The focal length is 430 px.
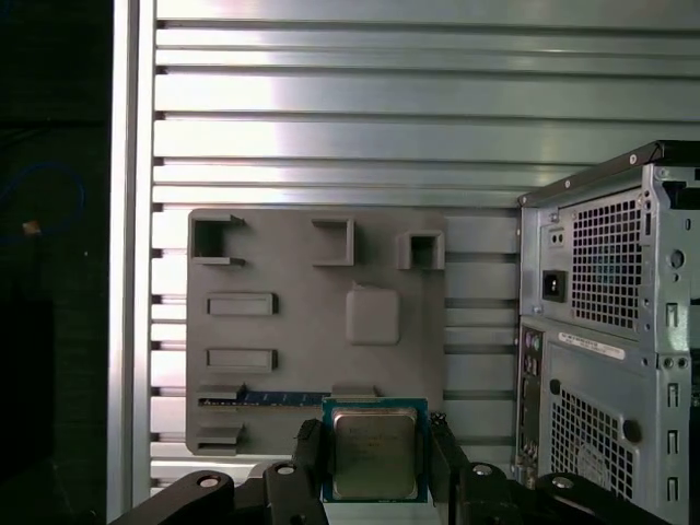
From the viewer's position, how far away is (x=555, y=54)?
375 millimetres

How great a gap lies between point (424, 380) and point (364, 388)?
5.2 centimetres

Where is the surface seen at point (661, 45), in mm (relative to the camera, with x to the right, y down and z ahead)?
(273, -195, 376)

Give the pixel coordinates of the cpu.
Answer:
[374, 455]

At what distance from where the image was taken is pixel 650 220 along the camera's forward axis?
0.691 ft

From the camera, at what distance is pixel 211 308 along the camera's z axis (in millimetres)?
357

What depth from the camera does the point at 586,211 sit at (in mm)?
290

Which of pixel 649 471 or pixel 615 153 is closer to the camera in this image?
pixel 649 471

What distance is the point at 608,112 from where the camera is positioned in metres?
0.38

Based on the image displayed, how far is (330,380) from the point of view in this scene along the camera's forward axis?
0.37m

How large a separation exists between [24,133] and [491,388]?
1436mm

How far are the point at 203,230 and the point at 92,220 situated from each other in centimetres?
107.9

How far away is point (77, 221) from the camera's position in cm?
122.4

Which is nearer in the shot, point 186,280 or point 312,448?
point 312,448

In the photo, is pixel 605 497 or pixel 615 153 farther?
pixel 615 153

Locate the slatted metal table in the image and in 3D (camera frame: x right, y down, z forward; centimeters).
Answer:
[329,89], at (-1.8, -15.5, 37.4)

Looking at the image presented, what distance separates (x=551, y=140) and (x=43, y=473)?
151.0 cm

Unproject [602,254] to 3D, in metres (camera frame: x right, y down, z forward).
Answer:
(0.159, -0.008, 0.272)

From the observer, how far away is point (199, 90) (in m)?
0.37

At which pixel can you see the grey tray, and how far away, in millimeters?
(318, 329), 367 millimeters
